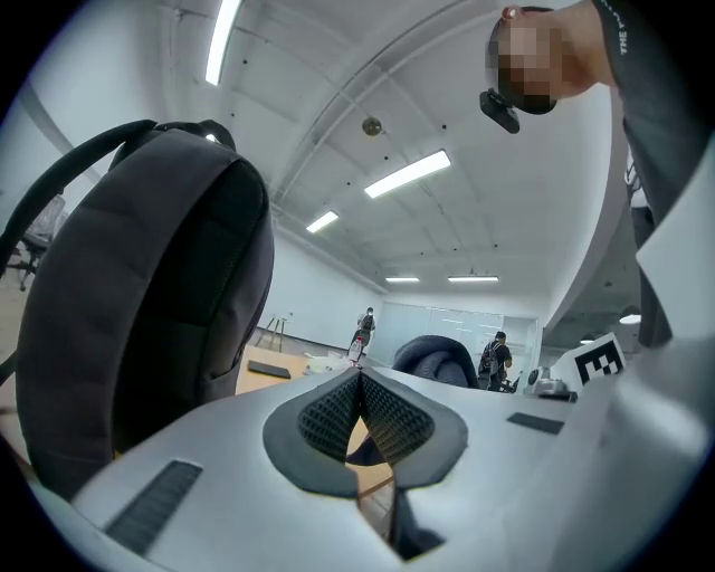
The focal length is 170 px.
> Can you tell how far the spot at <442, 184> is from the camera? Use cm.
Roughly 260.3 cm.
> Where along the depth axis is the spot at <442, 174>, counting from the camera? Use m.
2.406 m.
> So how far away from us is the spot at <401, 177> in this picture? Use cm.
It's roughly 182.9 cm from the lens.
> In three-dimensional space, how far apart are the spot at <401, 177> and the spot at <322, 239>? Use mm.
They're about 3570 mm apart.
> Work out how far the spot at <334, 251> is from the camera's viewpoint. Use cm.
530.3 cm or so.
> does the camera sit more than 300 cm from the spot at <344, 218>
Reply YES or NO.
YES
